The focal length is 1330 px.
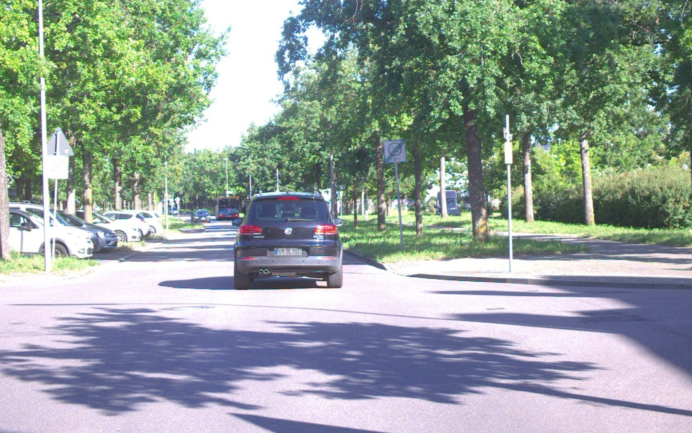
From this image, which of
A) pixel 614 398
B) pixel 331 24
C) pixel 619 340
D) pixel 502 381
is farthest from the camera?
pixel 331 24

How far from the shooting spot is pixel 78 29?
32883 millimetres

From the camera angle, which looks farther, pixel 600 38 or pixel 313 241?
pixel 600 38

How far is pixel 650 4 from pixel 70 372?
28428 millimetres

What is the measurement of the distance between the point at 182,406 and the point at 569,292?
1197cm

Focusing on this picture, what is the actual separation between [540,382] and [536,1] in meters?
26.1

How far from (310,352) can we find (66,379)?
7.85 ft

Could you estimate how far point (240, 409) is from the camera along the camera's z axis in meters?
9.27

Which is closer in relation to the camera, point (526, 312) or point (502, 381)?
point (502, 381)

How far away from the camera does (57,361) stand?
40.7ft

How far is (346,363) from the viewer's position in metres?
11.5

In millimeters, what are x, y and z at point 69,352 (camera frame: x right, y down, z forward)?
(-2723, 1323, 13110)

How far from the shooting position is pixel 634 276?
23429 millimetres

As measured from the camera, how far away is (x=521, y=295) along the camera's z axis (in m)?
19.7

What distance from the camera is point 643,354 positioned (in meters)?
12.0

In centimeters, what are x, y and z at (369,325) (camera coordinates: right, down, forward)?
(27, 121, 1494)

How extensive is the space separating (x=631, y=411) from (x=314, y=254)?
1252 cm

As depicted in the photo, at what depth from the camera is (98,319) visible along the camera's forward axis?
54.1ft

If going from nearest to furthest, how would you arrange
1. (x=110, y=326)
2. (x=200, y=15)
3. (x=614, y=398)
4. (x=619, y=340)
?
1. (x=614, y=398)
2. (x=619, y=340)
3. (x=110, y=326)
4. (x=200, y=15)

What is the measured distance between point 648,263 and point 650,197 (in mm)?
26948

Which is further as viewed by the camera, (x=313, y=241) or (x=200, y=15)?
(x=200, y=15)

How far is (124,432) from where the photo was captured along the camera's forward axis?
8.45m

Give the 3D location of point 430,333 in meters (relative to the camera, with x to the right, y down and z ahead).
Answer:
(0.89, 1.23, 14.07)
